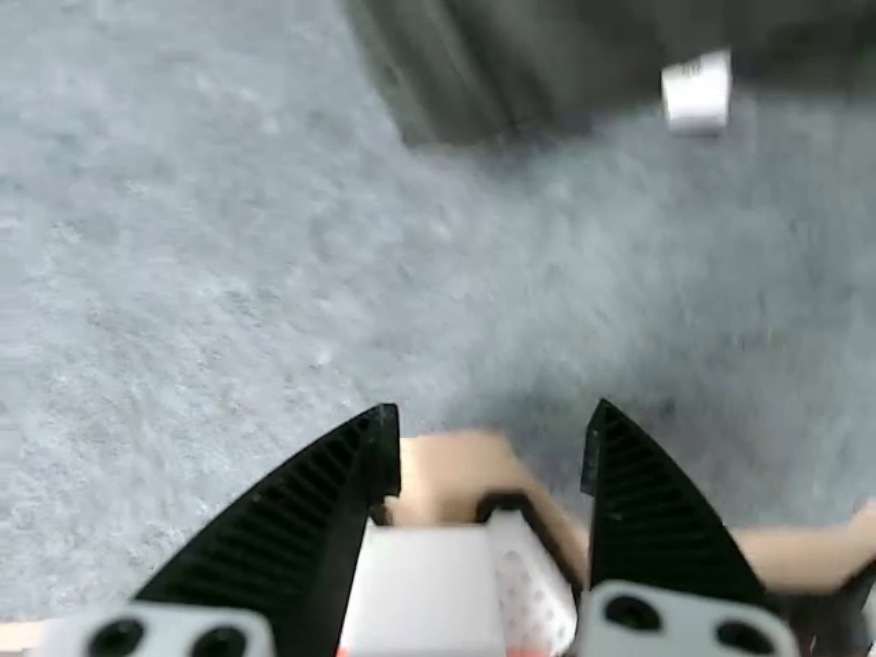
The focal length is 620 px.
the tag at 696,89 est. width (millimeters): 18
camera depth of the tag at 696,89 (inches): 6.2
